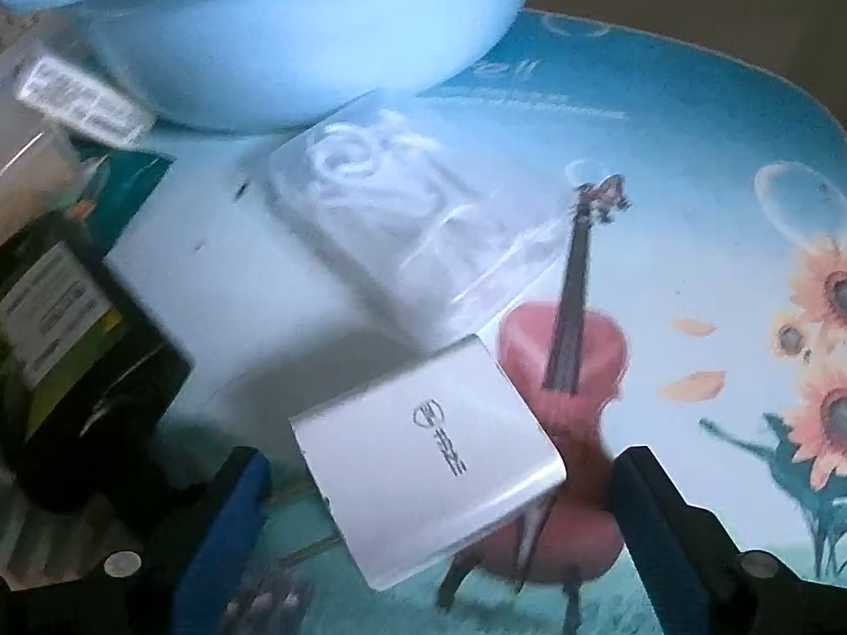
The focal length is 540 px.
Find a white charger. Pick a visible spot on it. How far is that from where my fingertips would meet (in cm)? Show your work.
Where the fingertips would meet: at (437, 462), depth ≈ 12.9 cm
White charger: at (429, 456), depth ≈ 9.6 cm
Ahead = object depth − fingertip depth = 9.6 − 12.9 = -3.3 cm
Right of the fingertips ≈ -0.2 cm
Down from the fingertips ≈ -1.0 cm
Distance = √(ahead² + right² + down²) = √((-3.3)² + (-0.2)² + (-1.0)²) = 3.5 cm
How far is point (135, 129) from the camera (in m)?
0.185
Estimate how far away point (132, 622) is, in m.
0.057
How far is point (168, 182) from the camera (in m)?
0.179
